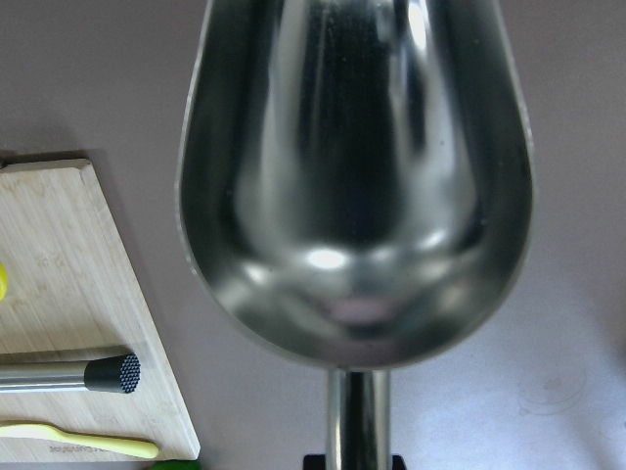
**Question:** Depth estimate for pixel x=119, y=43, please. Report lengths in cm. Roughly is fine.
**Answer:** 27 cm

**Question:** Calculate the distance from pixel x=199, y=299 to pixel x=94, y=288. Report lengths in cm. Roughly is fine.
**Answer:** 8 cm

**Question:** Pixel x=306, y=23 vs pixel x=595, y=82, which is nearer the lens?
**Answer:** Pixel x=306, y=23

